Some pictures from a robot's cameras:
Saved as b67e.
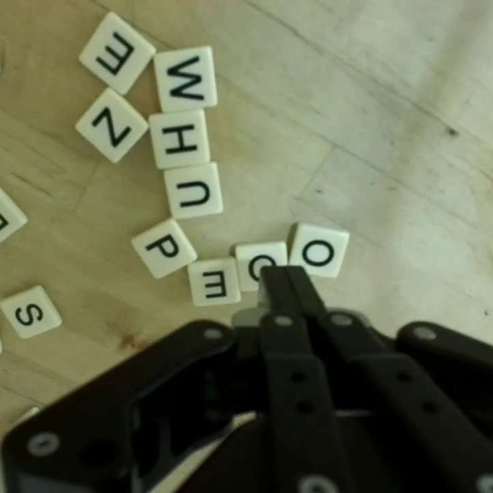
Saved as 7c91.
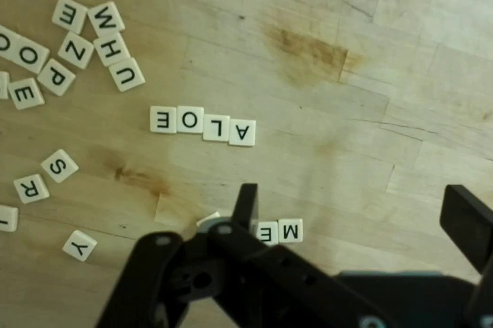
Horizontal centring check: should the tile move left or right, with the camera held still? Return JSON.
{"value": "right"}
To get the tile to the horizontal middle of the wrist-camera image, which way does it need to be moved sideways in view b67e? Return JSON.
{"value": "right"}
